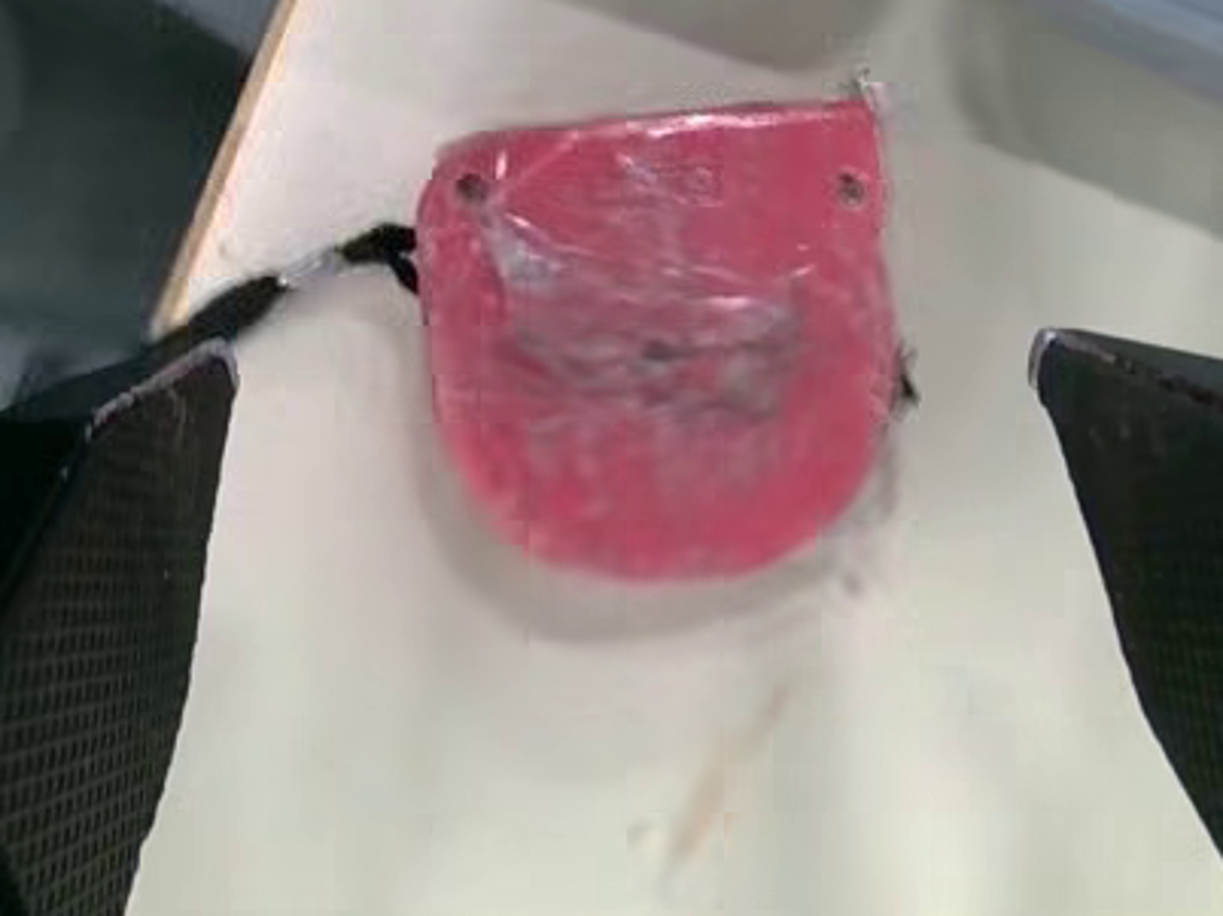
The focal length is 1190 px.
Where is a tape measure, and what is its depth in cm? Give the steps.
Location: (658, 327)
Opposite edges: (640, 117), (684, 581)
Size in the image = sqrt((684 - 640)^2 + (581 - 117)^2) = 466 px
Real size: about 5.5 cm
Depth = focal length * real size / size in the image = 1190 * 5.5 / 466 = 14.0 cm
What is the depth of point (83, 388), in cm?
8.1
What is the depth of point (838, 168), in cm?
14.2
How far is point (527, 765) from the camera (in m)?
0.151
